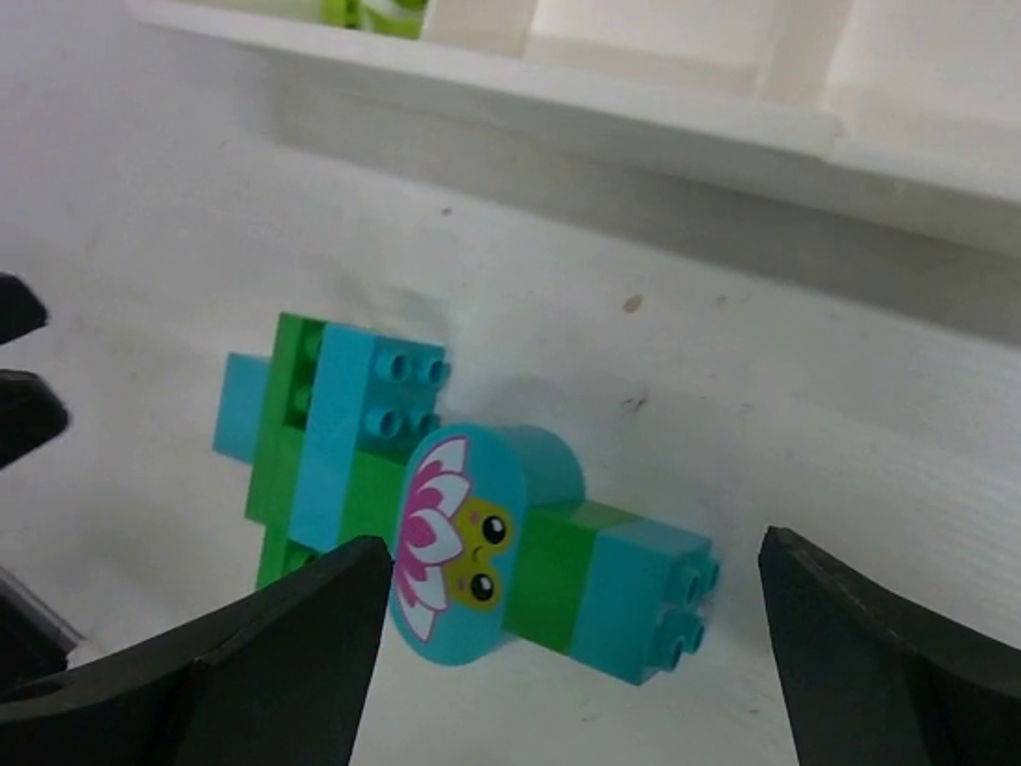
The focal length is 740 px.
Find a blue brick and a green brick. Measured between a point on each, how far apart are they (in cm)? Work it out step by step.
Blue brick: at (246, 373), depth ≈ 22.2 cm
Green brick: at (295, 340), depth ≈ 21.2 cm
Difference in the image plane ≈ 2.1 cm
Depth difference = 22.2 − 21.2 = 1.0 cm
Straight-line distance = √(difference in the image plane² + depth difference²) = √(2.1² + 1.0²) = 2.3 cm
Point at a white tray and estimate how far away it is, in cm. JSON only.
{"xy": [1012, 125], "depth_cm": 15.6}
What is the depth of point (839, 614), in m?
0.10
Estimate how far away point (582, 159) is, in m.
0.20
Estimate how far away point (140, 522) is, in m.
0.29
